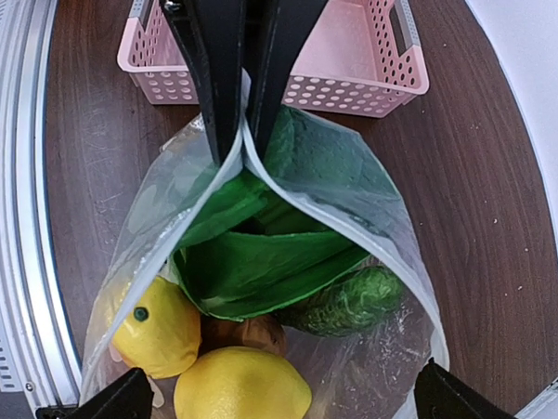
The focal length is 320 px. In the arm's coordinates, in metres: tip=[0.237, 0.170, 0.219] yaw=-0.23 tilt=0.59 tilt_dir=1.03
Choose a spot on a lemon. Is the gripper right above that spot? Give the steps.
Lemon: at (240, 395)
Where the gripper would land: (253, 333)
Gap right in the image ≈ -0.011 m
Gap up in the image ≈ -0.026 m
Image right, in the arm's axes = (cos(yaw), sin(yaw)) = (cos(-0.23), sin(-0.23)) = (0.974, -0.228)
Image up, in the arm's axes = (-sin(yaw), cos(yaw)) = (0.228, 0.974)
Move = gap right · image right + gap up · image up = -0.011 · (0.974, -0.228) + (-0.026) · (0.228, 0.974) = (-0.017, -0.023) m
Target = tip + move = (0.237, 0.170) + (-0.017, -0.023) = (0.220, 0.147) m
Distance to move = √((-0.017)² + (-0.023)²) = 0.029 m
Lined up (within 0.02 m)? 0.029 ≥ 0.02, so no
